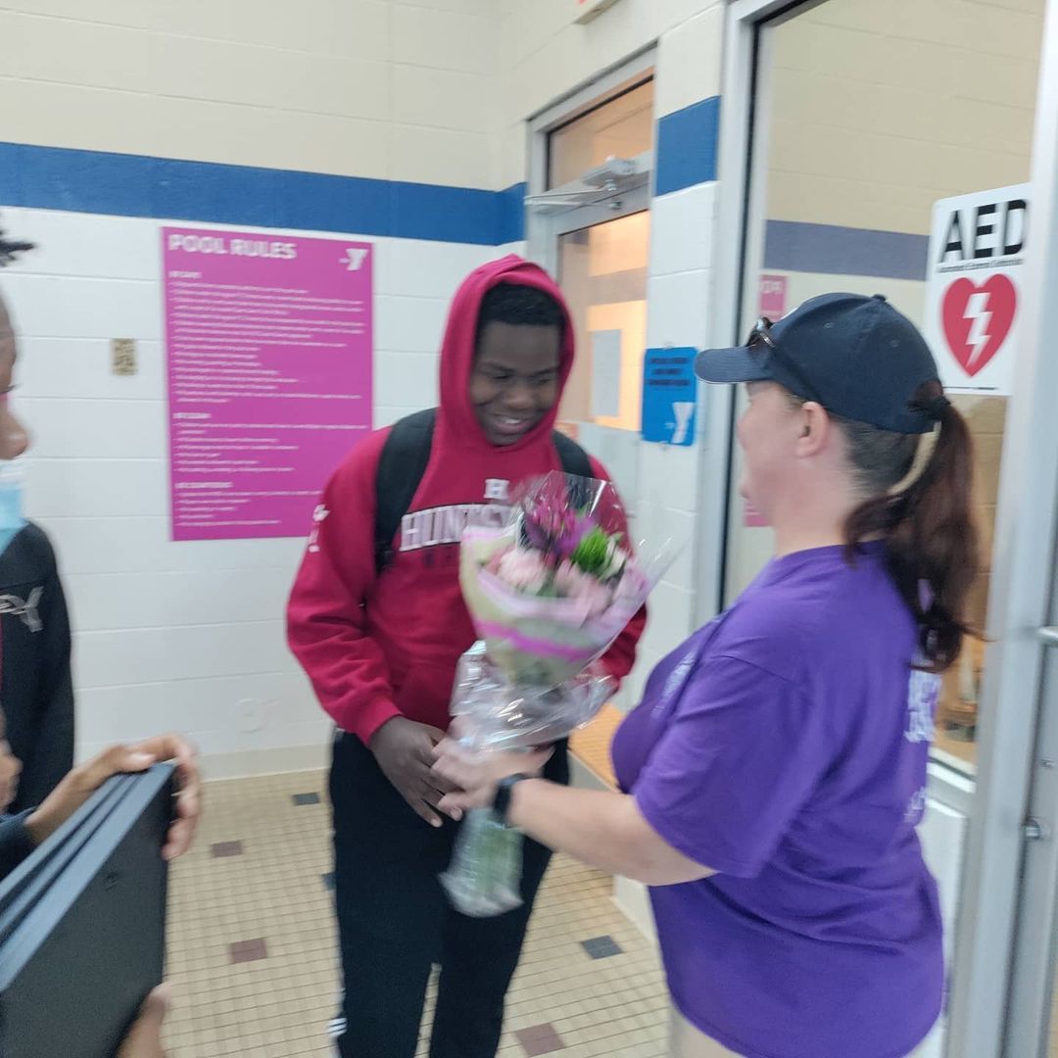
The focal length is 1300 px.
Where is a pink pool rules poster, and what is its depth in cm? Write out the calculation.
Pixel: (262, 375)
Endpoints: (242, 537), (278, 236)
Size in the image = sqrt((278 - 242)^2 + (537 - 236)^2) = 303 px
Physical size ≈ 80.9 cm
Depth = focal length * physical size / size in the image = 1300 * 80.9 / 303 = 347.1 cm
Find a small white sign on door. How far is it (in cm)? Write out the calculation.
Pixel: (976, 288)
Endpoints: (969, 392), (984, 193)
Size in the image = sqrt((984 - 969)^2 + (392 - 193)^2) = 200 px
Physical size ≈ 29.3 cm
Depth = focal length * physical size / size in the image = 1300 * 29.3 / 200 = 190.4 cm
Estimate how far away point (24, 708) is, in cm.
198.2
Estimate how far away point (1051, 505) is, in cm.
181.6
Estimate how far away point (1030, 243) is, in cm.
179.2
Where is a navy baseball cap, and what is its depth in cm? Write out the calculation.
Pixel: (842, 361)
Endpoints: (698, 354), (937, 379)
Size in the image = sqrt((937 - 698)^2 + (379 - 354)^2) = 240 px
Physical size ≈ 27.3 cm
Depth = focal length * physical size / size in the image = 1300 * 27.3 / 240 = 147.9 cm
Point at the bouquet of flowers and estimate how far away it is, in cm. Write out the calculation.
Pixel: (537, 647)
Endpoints: (466, 913), (584, 478)
Size in the image = sqrt((584 - 466)^2 + (913 - 478)^2) = 451 px
Physical size ≈ 57.1 cm
Depth = focal length * physical size / size in the image = 1300 * 57.1 / 451 = 164.6 cm
